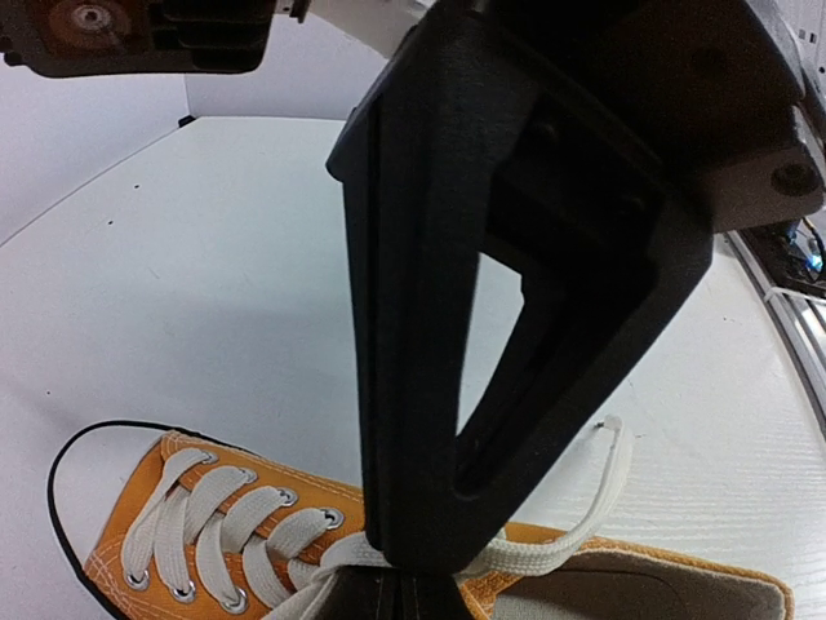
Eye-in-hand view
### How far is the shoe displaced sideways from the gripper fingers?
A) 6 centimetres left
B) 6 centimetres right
A) 6 centimetres left

